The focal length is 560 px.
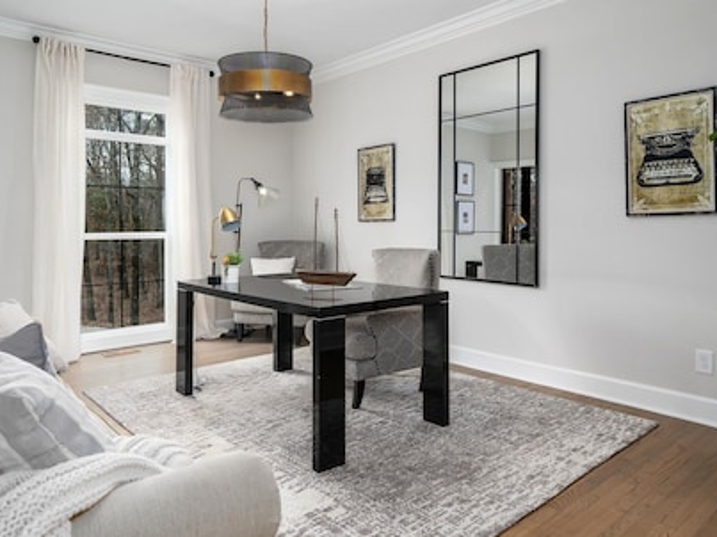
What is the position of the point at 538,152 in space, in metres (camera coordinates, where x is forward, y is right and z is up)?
(3.65, 1.20, 0.78)

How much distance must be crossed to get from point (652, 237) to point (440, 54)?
2.15 meters

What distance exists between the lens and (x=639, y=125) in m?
3.14

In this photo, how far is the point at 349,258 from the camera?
526 cm

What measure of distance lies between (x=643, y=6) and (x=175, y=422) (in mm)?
3529

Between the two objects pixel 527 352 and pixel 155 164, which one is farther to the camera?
pixel 155 164

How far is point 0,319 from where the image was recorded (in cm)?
226

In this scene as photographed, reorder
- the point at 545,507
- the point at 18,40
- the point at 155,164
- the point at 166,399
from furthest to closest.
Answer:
the point at 155,164
the point at 18,40
the point at 166,399
the point at 545,507

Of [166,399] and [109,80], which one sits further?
[109,80]

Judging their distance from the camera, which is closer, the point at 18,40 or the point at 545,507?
the point at 545,507

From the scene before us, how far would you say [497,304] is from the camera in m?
4.00

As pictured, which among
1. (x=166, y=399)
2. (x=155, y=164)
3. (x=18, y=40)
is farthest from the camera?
(x=155, y=164)

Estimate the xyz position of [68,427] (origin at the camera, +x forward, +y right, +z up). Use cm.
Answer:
(98, -50, -27)

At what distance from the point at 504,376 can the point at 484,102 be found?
6.46ft

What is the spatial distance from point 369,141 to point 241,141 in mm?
1345

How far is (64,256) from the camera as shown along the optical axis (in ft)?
14.5

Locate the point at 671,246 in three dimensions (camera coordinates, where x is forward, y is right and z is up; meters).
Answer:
(3.07, 1.75, 0.13)

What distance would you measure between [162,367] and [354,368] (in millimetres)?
1889

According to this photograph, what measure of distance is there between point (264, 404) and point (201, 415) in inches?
14.2

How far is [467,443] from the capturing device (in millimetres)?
2728

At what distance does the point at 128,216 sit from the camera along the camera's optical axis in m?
4.93

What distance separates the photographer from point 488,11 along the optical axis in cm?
383

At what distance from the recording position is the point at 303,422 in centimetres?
306
